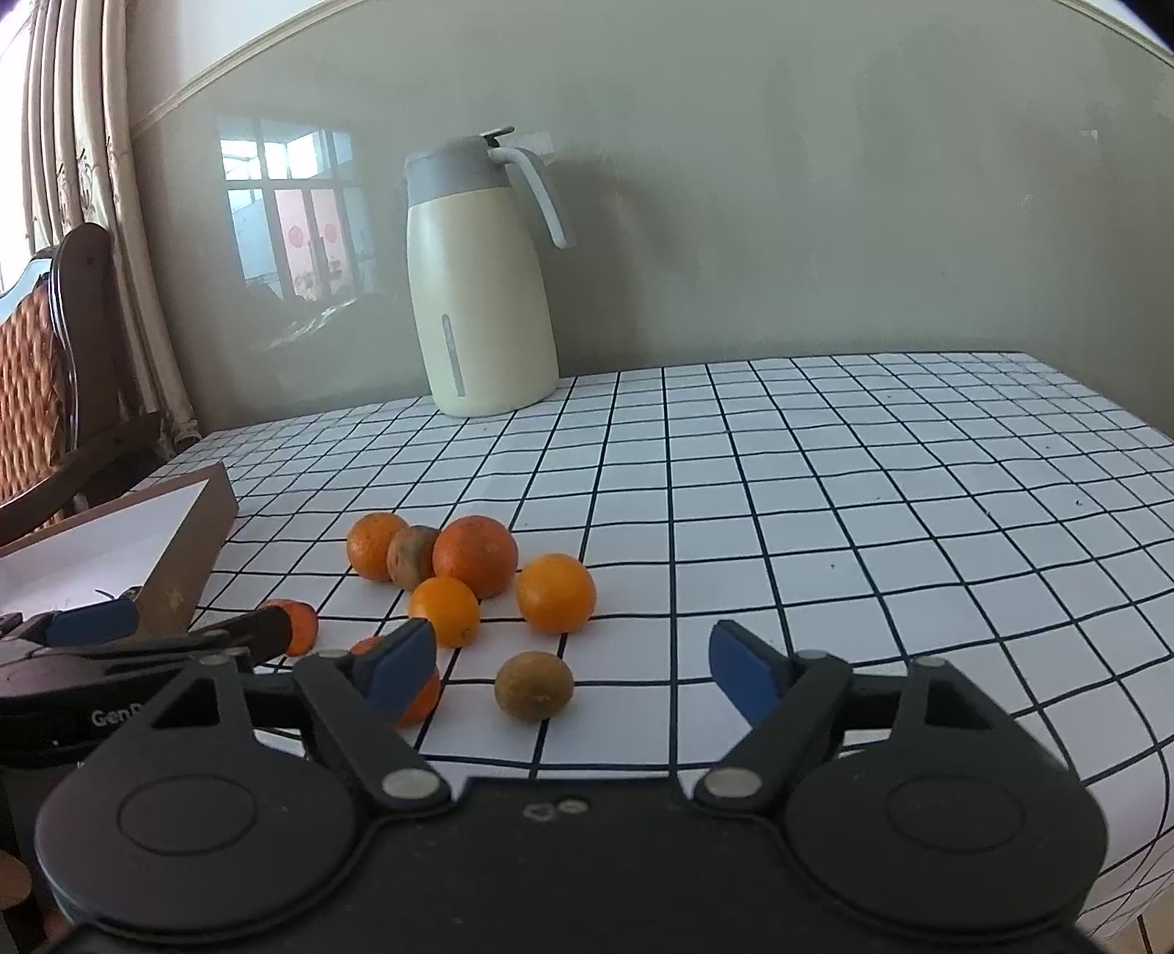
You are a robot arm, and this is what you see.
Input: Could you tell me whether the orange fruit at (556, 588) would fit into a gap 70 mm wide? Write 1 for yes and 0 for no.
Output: 1
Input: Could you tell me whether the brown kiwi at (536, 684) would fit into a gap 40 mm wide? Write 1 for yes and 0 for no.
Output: 1
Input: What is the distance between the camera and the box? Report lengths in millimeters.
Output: 384
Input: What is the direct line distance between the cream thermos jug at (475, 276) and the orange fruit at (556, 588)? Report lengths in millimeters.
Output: 345
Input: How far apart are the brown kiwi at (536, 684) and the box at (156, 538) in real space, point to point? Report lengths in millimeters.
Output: 415
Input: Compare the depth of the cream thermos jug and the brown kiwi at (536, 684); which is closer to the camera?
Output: brown kiwi
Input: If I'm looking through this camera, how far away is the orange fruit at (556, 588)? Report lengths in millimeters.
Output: 224
